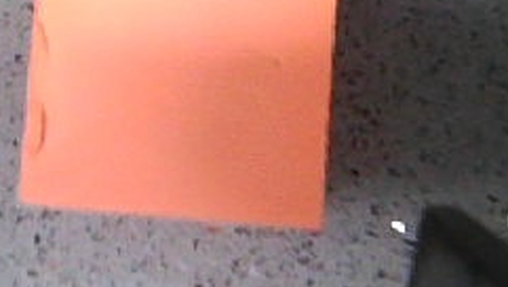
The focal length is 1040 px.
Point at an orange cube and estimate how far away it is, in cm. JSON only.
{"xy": [182, 51], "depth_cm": 21.0}
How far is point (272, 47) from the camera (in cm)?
20.8
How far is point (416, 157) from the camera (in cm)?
26.1
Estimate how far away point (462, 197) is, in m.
0.26
